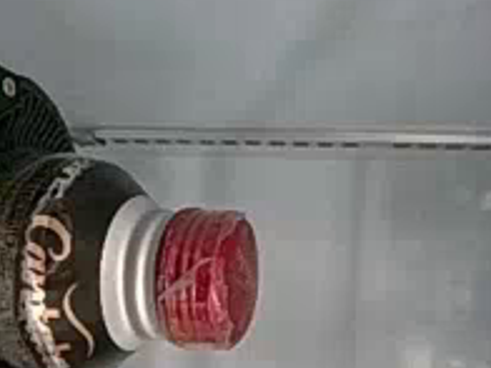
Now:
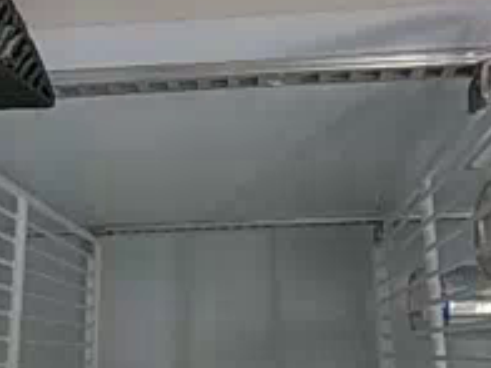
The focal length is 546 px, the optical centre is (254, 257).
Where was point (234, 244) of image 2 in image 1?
[294, 171]
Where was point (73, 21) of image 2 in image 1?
out of view
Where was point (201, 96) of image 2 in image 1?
out of view
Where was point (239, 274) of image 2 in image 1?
[298, 221]
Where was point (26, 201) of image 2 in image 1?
out of view
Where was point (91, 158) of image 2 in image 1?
out of view
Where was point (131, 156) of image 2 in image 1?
out of view
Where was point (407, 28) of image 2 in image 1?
out of view
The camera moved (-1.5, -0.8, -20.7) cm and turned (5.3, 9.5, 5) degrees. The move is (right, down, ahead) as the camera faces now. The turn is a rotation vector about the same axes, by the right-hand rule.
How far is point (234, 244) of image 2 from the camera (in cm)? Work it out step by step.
Same point in image 1: (294, 171)
Lens distortion: small
Corrected for the turn = (294, 171) rotated by (-5.3, -9.5, -5) degrees = (198, 223)
Parallax in x = 198 - 234 = -36 px
Pixels from centre = 198 - 254 = -56 px
Depth = (focal length * move right - pixels from centre * move ahead) / parallax = (546 * (-1.5) - (-56) * (-20.7)) / (-36) = (-819 - 1159.2) / (-36) = -1978.2 / (-36) = 55.0 cm
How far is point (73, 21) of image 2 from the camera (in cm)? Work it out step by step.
Same point in image 1: out of view, so can't triangulate
Depth by eye ~ 21.0 cm
